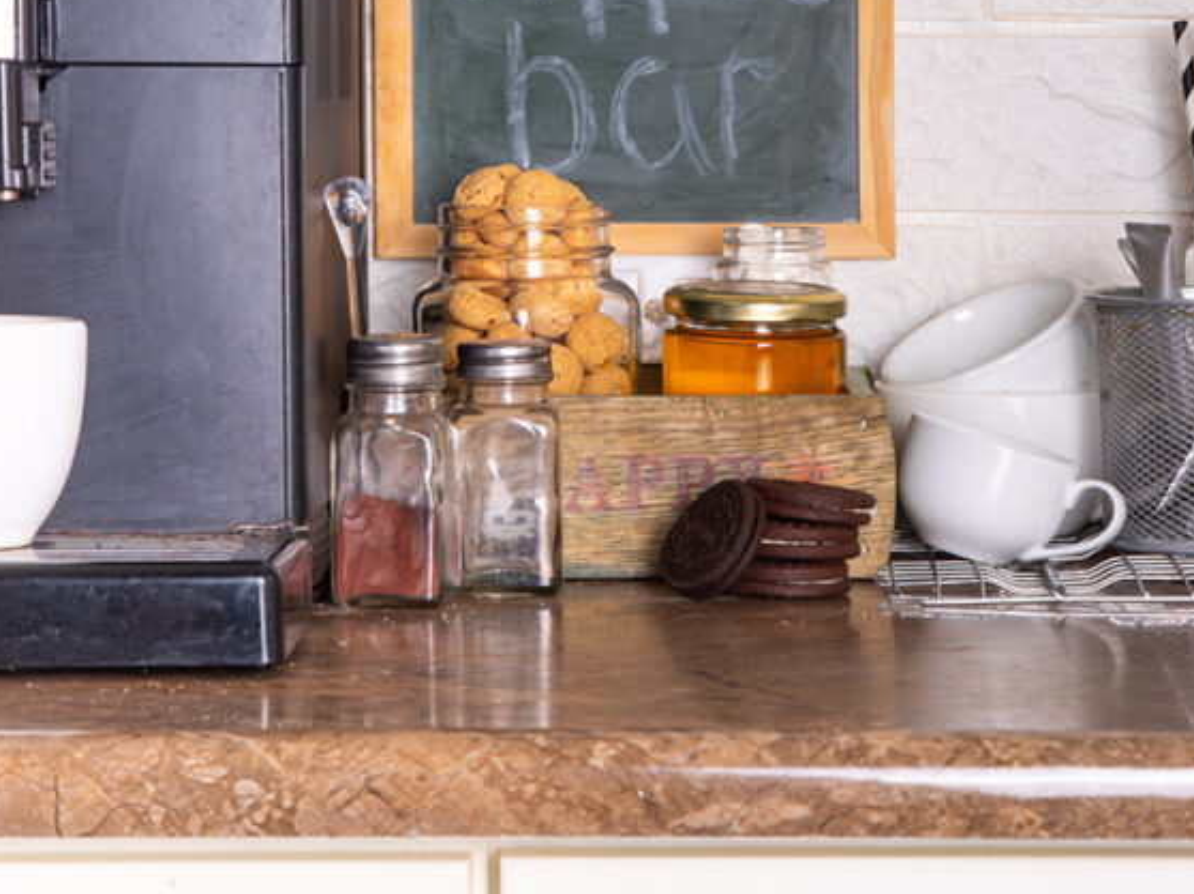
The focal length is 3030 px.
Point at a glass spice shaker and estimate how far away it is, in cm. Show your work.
Pixel: (392, 475)
Endpoints: (392, 334), (392, 604)
Size in pixels = 604 - 334 = 270 px
Physical size ≈ 9.3 cm
Depth = focal length * physical size / size in pixels = 3030 * 9.3 / 270 = 104.4 cm
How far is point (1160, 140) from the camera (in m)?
1.246
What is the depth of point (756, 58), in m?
1.244
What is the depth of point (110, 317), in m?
1.021
